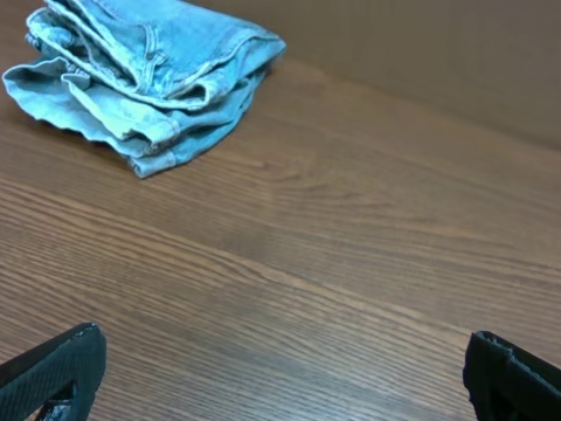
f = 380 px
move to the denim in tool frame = left 14.2 centimeters; up 2.5 centimeters; forward 31.5 centimeters
